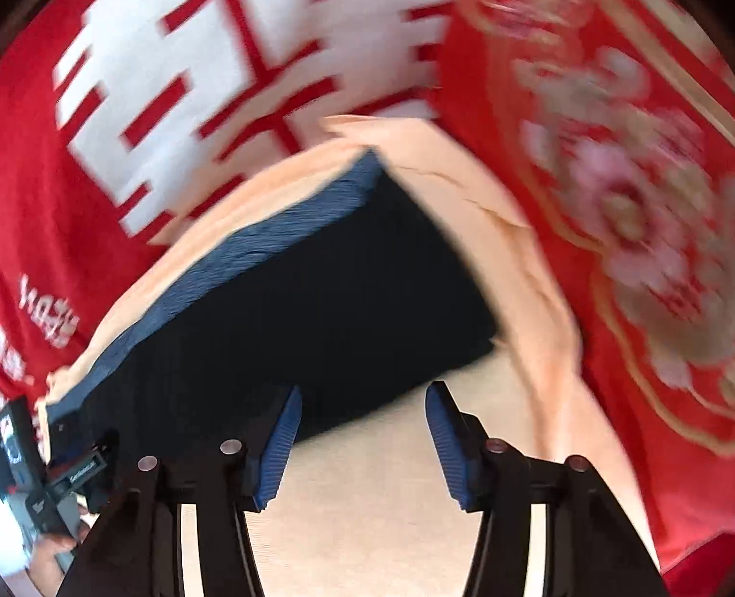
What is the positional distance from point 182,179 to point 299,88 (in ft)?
0.38

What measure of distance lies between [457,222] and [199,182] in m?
0.20

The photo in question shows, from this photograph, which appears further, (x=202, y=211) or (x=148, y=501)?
(x=202, y=211)

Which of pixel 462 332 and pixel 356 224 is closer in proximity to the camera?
pixel 462 332

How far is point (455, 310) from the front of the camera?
0.15 meters

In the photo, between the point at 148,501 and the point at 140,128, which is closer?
the point at 148,501

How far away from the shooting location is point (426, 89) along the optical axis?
0.651ft

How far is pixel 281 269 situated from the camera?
194mm

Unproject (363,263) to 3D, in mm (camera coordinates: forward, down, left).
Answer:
(177, -21, 3)

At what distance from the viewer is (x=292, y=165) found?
0.723ft

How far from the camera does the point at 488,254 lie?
159mm

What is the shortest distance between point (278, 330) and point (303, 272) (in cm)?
4.0

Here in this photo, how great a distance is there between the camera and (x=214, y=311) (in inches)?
8.01

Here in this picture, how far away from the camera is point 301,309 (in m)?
0.18

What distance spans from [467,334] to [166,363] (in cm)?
23.2

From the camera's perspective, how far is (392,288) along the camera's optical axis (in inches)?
6.54

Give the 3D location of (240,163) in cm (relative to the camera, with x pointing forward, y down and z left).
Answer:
(21.2, -11.3, 10.4)

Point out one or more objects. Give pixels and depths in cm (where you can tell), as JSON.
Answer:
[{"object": "red cushion", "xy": [634, 226]}, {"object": "cream cloth", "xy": [369, 515], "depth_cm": 12.4}, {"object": "pants", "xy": [298, 323], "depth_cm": 17.7}]
